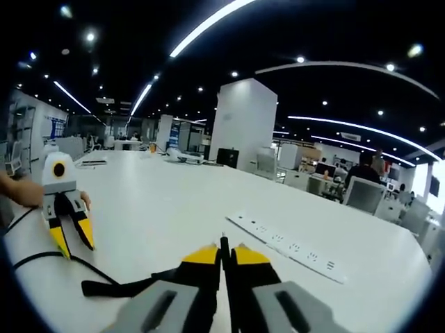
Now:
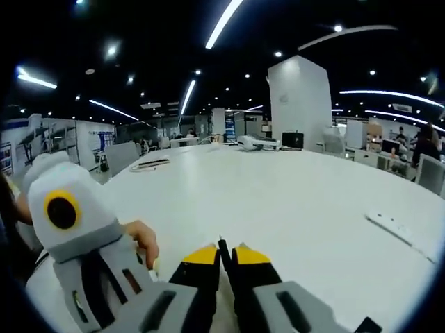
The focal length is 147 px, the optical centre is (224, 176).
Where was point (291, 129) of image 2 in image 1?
[228, 146]
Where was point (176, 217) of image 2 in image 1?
[100, 200]
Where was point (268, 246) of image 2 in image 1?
[141, 219]
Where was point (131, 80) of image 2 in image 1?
[95, 70]
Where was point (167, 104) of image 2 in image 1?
[121, 102]
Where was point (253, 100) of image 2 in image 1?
[201, 113]
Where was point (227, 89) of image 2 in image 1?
[179, 98]
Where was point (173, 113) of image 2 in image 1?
[124, 112]
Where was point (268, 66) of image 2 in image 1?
[222, 83]
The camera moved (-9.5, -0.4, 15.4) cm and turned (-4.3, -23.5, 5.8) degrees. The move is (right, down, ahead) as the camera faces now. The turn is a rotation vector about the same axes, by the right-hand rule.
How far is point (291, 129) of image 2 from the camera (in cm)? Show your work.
Match in image 1: (228, 146)
Lens distortion: too large to triangulate
Depth ≈ 248.3 cm
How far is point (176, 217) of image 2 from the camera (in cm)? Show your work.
Match in image 1: (100, 200)
Lens distortion: too large to triangulate
Depth ≈ 22.2 cm
